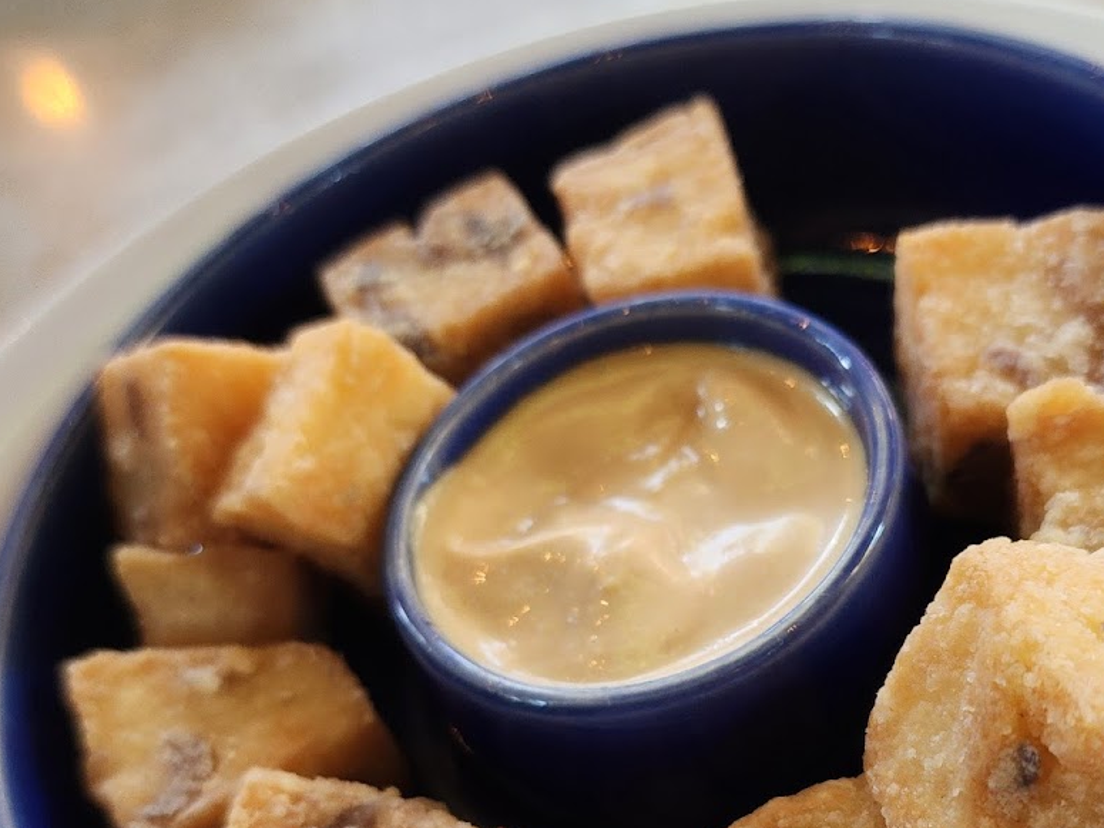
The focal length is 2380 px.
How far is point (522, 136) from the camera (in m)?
0.359
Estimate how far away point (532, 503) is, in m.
0.314
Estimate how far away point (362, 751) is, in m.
0.302
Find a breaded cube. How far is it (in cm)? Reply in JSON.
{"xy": [1077, 728], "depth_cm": 23.6}
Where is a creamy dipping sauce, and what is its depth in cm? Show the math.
Pixel: (640, 513)
Opposite edges: (423, 599), (855, 431)
Size in pixels = √((855 - 423)² + (599 - 431)²) = 464 px
Actual size ≈ 6.0 cm
Depth = focal length × actual size / size in pixels = 2380 × 6.0 / 464 = 30.8 cm
